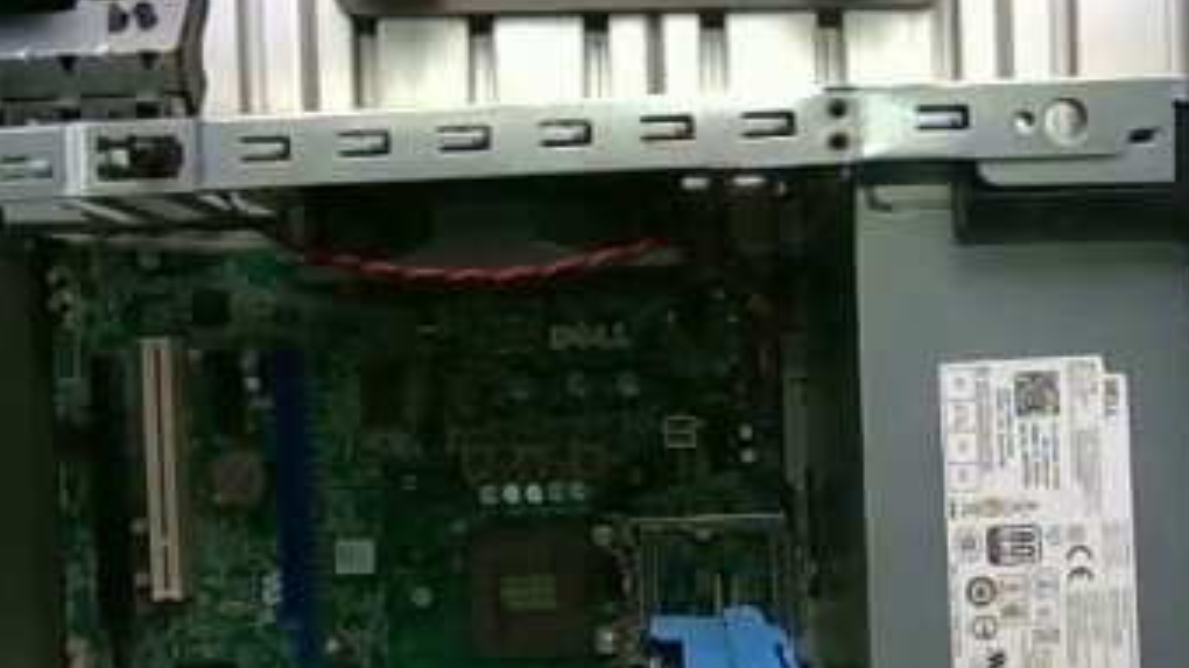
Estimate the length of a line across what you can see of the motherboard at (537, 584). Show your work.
Real size ≈ 24.4 cm
Endpoints: (69, 598), (800, 577)
Apparent size = sqrt((800 - 69)^2 + (598 - 577)^2) = 731 px
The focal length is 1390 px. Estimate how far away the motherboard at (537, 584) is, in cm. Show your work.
Depth = focal length * real size / apparent size = 1390 * 24.4 / 731 = 46.4 cm
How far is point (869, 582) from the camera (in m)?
0.316
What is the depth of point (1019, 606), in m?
0.315
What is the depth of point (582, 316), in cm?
45.6
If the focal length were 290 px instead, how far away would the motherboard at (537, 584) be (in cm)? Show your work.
Depth = focal length * real size / apparent size = 290 * 24.4 / 731 = 9.7 cm
